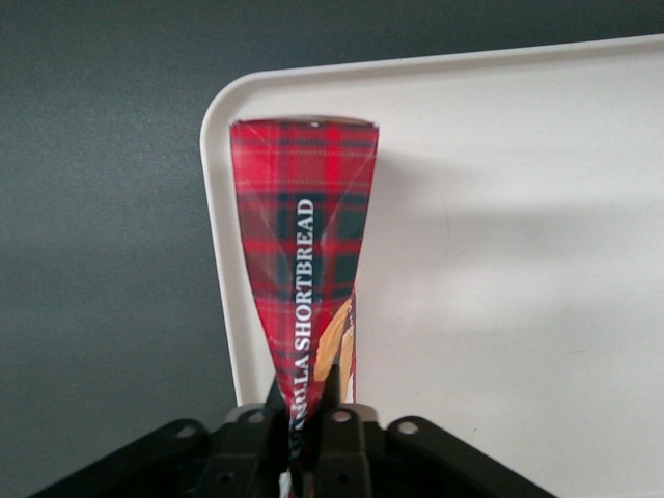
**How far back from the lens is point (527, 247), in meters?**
approx. 0.215 m

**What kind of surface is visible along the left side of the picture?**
A plain, dark grey-green surface

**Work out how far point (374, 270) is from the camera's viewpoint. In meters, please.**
approx. 0.218 m

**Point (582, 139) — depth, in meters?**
approx. 0.206 m

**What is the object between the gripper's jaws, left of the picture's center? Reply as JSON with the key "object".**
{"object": "red tartan vanilla shortbread package"}

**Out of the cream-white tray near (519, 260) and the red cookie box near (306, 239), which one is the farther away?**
the cream-white tray

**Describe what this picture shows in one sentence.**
A black gripper holds a red tartan package of vanilla shortbread over a white tray on a dark grey-green surface.

